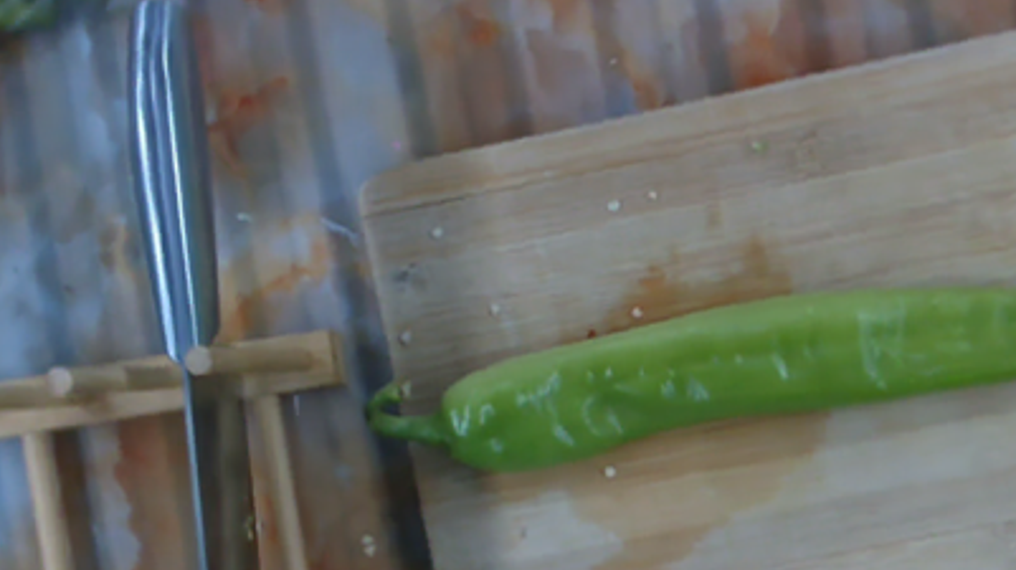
Q1. the metal knife handle located at (168, 95) or the wooden cutting board nearer to camera
A1. The metal knife handle.

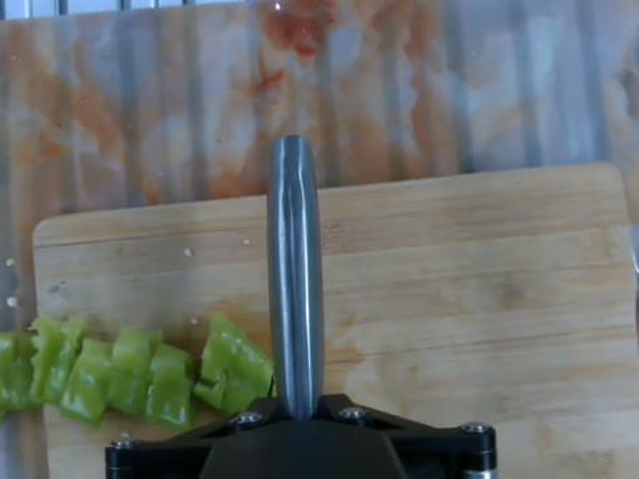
Q2. the handle located at (296, 308) or the bamboo cutting board nearer to camera
A2. The handle.

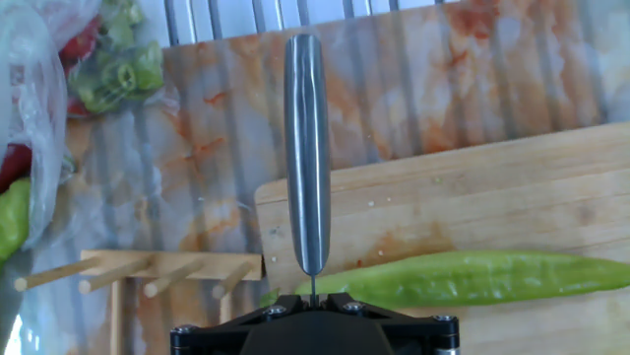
Q3. the wooden cutting board or the metal knife handle nearer to camera
A3. The metal knife handle.

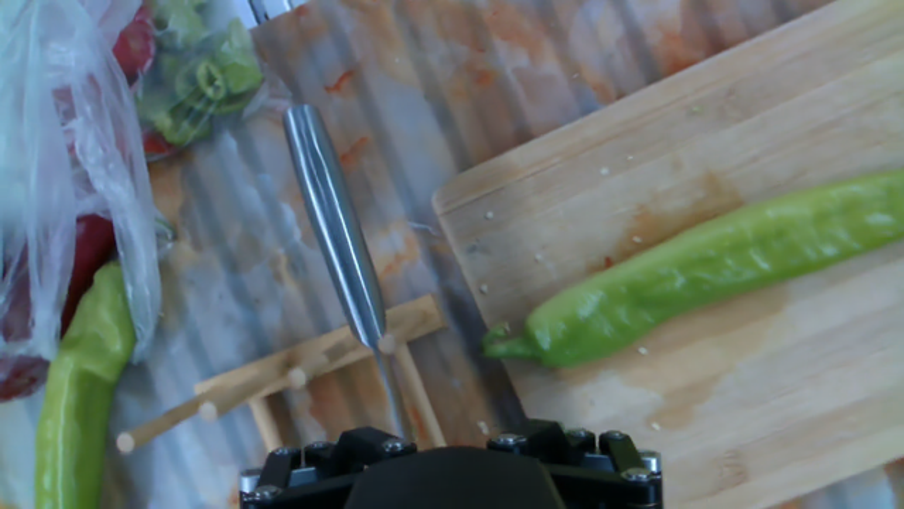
Q4. the wooden cutting board or the metal knife handle located at (318, 168) nearer to camera
A4. The metal knife handle.

